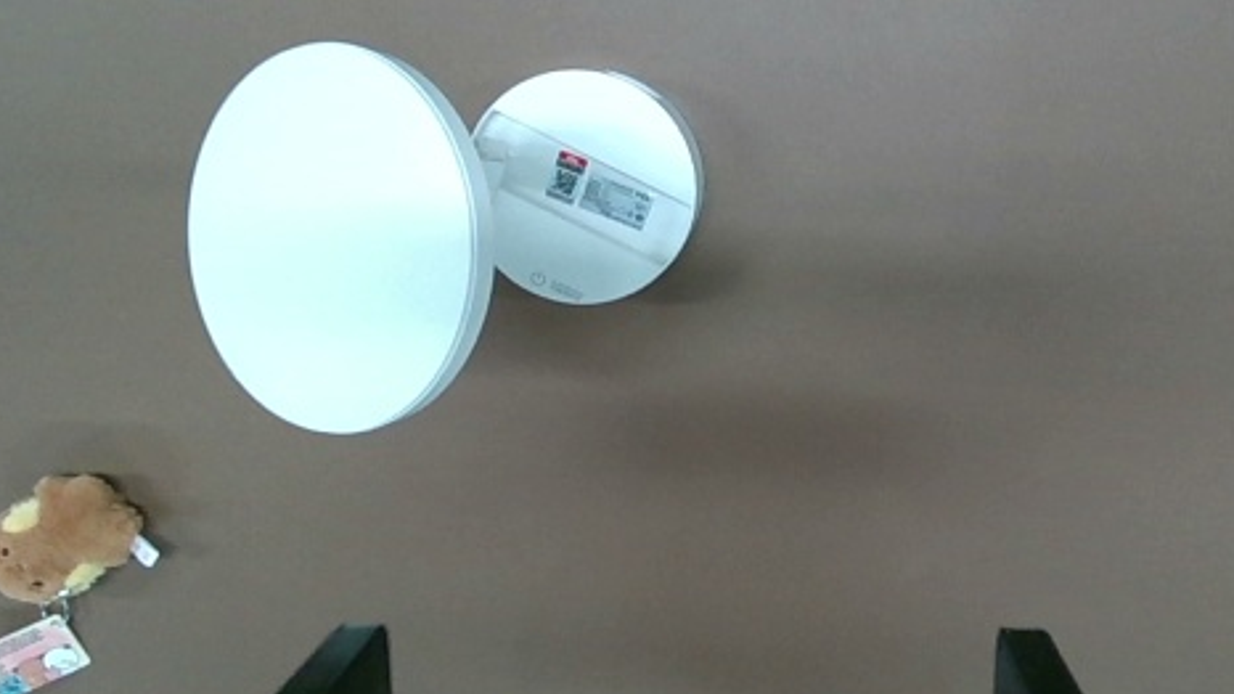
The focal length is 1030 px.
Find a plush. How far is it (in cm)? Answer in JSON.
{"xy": [72, 531], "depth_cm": 56.1}
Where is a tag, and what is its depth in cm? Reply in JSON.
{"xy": [38, 655], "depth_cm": 60.3}
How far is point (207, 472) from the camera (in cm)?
58.1
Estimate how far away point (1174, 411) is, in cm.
55.6
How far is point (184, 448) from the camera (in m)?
0.579
